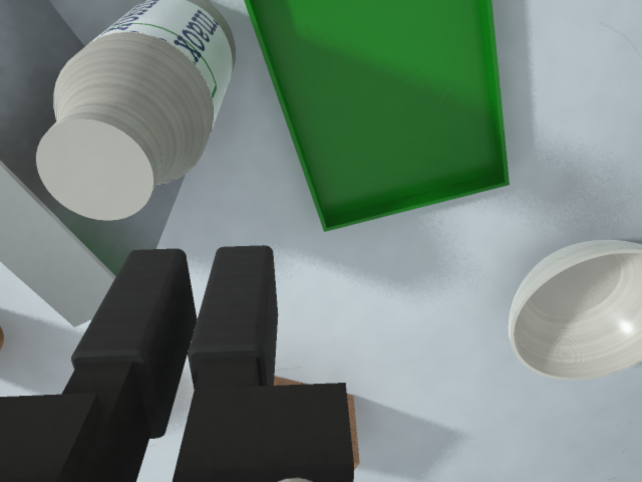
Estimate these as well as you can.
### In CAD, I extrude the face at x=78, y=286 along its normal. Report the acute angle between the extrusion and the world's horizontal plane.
90 deg

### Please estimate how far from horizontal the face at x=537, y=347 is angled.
61 deg

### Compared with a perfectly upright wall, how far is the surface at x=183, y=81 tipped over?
25 deg

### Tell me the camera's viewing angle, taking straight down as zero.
35 deg

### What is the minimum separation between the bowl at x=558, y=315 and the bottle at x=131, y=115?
18.0 cm

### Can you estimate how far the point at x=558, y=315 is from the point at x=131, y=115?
28.5 cm

